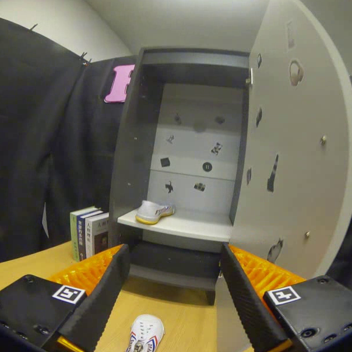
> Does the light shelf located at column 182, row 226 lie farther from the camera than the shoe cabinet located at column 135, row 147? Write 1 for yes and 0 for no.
0
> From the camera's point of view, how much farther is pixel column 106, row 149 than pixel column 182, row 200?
26.5 cm more distance.
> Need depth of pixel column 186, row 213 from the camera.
Maybe 68.2 cm.
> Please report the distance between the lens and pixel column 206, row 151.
Estimated at 74.8 cm.
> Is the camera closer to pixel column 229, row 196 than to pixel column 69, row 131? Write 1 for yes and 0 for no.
1
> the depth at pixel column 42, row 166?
I'd say 97.3 cm.
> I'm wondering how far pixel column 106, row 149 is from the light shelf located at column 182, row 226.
The distance is about 72.5 cm.
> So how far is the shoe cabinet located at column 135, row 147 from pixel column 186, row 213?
About 32.1 cm, straight-line.
